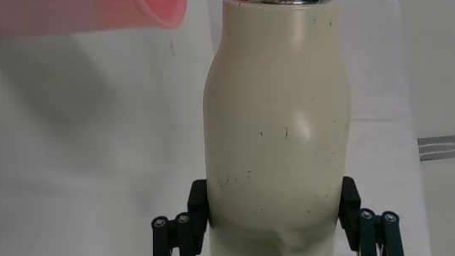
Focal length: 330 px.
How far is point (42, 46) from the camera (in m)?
0.186
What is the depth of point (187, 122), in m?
0.381
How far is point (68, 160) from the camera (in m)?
0.193
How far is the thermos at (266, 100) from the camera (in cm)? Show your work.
Actual span ≈ 6.3 cm
Edge pixels: (203, 104), (349, 97)
Apparent span = √((349 - 203)² + (104 - 97)²) = 146 px
Depth = focal length × actual span / apparent span = 330 × 6.3 / 146 = 14.2 cm
